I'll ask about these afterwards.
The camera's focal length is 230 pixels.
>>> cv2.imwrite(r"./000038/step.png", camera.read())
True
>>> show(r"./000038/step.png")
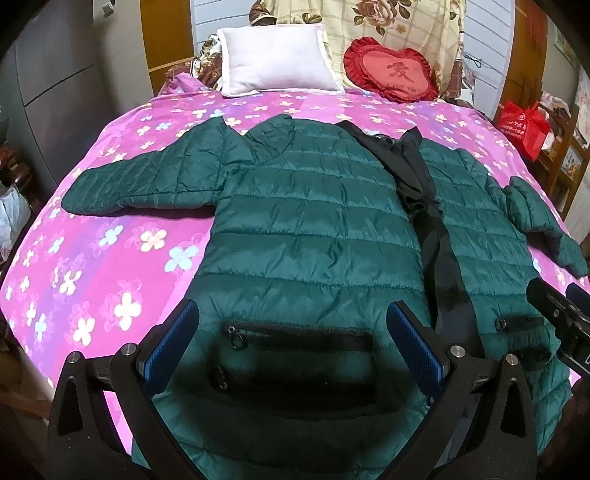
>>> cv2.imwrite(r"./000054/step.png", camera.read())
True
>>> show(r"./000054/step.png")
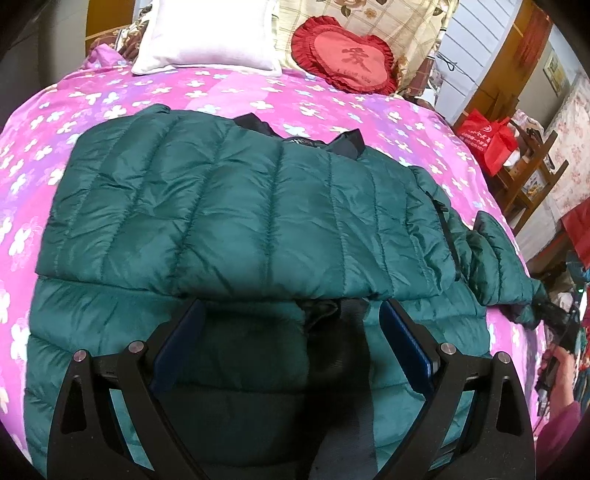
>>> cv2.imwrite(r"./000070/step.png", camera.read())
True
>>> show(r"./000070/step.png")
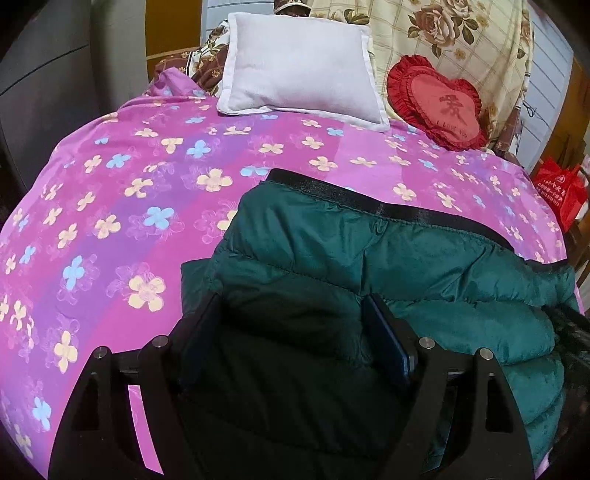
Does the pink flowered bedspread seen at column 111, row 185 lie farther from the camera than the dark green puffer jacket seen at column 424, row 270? yes
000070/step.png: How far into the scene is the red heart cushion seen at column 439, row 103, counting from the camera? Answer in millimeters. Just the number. 551
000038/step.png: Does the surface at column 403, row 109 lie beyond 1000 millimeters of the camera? no
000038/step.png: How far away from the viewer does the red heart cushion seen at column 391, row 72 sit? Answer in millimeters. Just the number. 717
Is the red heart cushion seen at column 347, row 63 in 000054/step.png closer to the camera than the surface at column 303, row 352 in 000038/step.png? no
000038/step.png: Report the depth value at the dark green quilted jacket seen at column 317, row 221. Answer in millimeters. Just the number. 222
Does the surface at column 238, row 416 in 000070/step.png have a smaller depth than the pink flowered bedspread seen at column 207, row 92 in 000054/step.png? yes
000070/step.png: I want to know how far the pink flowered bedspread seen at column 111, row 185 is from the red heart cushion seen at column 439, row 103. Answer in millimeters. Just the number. 917
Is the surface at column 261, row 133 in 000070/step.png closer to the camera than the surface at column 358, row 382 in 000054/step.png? no
